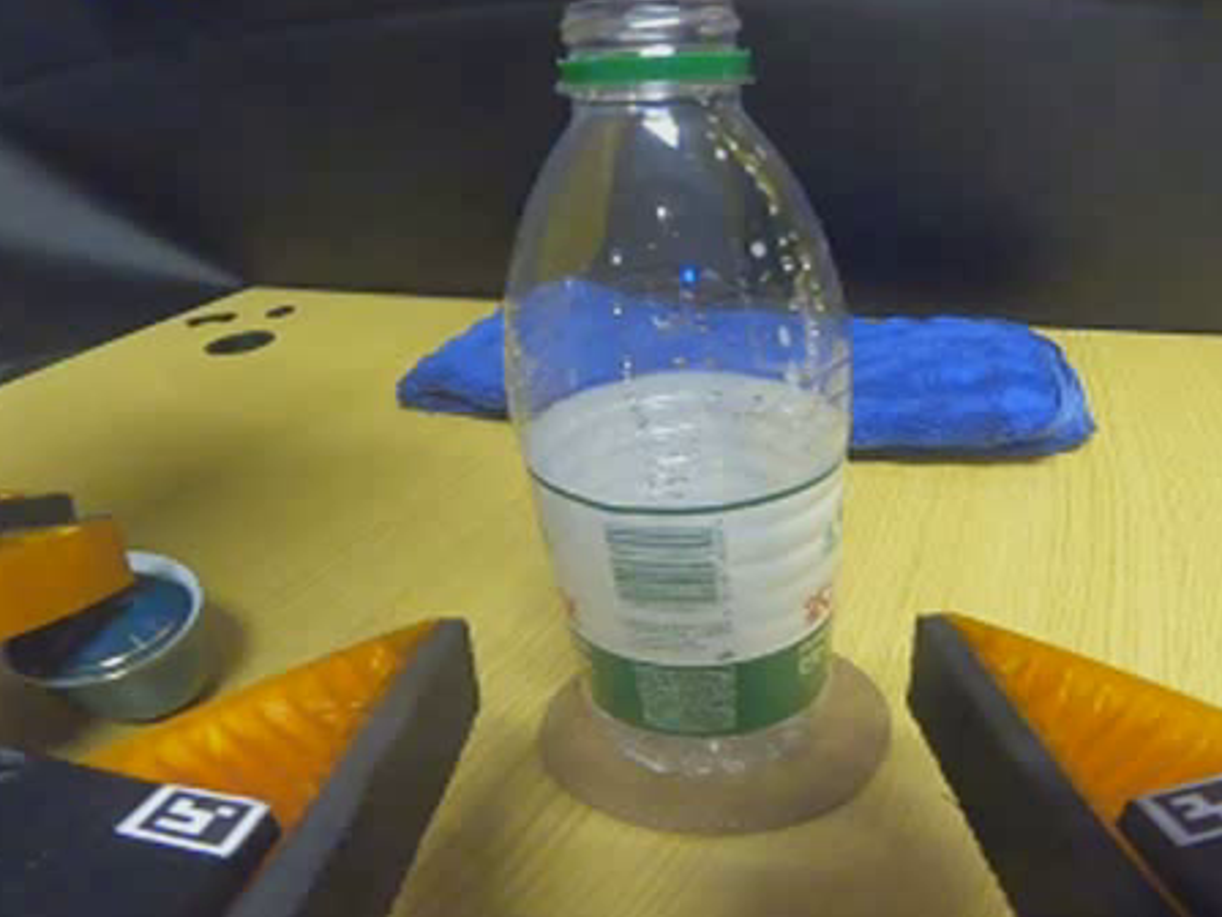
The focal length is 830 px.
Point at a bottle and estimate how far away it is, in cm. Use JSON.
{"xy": [672, 339], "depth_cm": 13.2}
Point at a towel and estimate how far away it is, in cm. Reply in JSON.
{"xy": [964, 388], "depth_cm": 36.9}
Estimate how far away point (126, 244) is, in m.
0.644
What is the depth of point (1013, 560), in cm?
27.4
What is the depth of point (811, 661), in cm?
17.1
